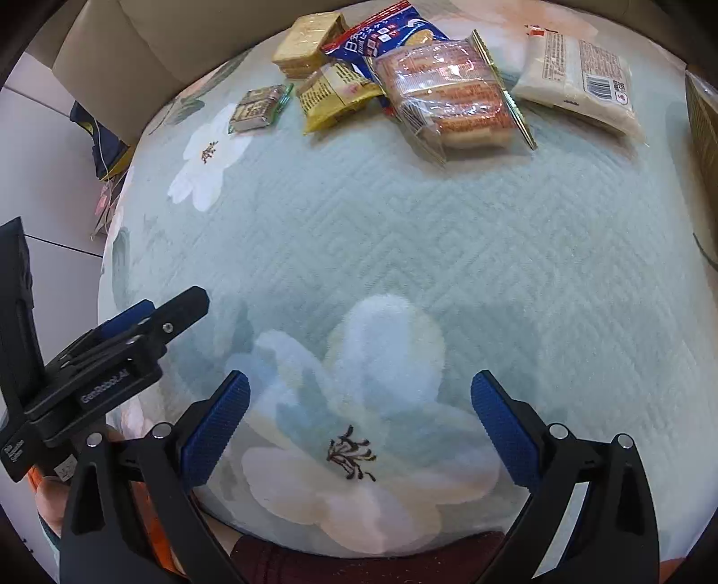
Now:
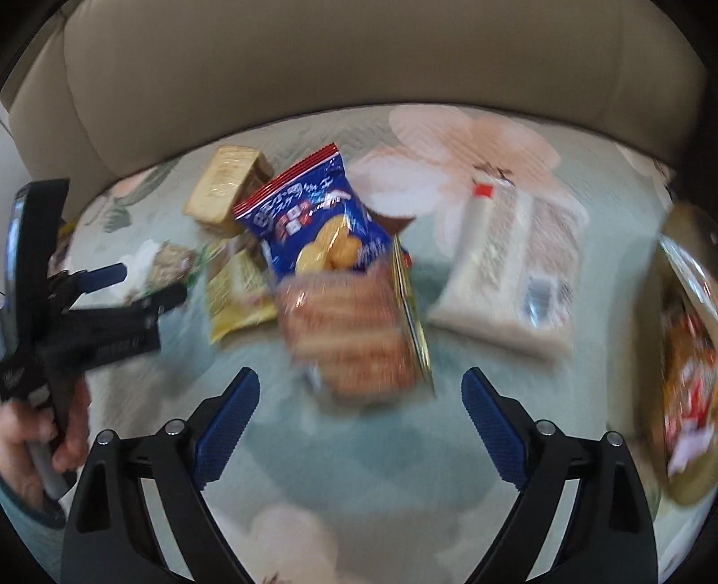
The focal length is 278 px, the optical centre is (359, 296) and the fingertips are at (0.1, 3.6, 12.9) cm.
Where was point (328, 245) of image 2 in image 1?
[419, 43]
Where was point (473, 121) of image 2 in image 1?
[520, 2]
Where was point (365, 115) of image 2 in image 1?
out of view
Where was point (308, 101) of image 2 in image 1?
out of view
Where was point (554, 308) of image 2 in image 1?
[615, 93]
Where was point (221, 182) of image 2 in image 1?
[308, 33]
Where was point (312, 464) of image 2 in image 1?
[415, 232]
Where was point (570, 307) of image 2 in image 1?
[627, 95]
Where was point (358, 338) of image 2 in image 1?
[458, 81]
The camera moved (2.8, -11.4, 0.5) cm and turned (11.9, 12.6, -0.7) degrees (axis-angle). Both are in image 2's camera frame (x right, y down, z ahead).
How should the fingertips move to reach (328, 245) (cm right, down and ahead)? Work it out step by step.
Match in image 1: (419, 43)
Lens distortion: too large to triangulate
Depth by eye ~ 16.6 cm
Right of the camera = (x - centre x) * depth / focal length = (328 - 359) * 16.6 / 278 = -1.9 cm
Down from the camera = (y - centre y) * depth / focal length = (245 - 296) * 16.6 / 278 = -3.0 cm
Offset = (right, down, depth) - fingertips = (-1.9, -3.0, 16.6) - (0.1, 3.6, 12.9) = (-2.0, -6.6, 3.7) cm
Is that point where the fingertips would close? no
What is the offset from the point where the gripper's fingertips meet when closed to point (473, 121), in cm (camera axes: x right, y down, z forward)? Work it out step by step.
Match in image 1: (520, 2)
Lens distortion: too large to triangulate
Depth by eye ~ 21.3 cm
Right of the camera ~ 11.0 cm
Down from the camera ~ -16.9 cm
Offset = (right, down, depth) - fingertips = (11.0, -16.9, 21.3) - (0.1, 3.6, 12.9) = (10.9, -20.5, 8.4) cm
Is that point where the fingertips would close? no
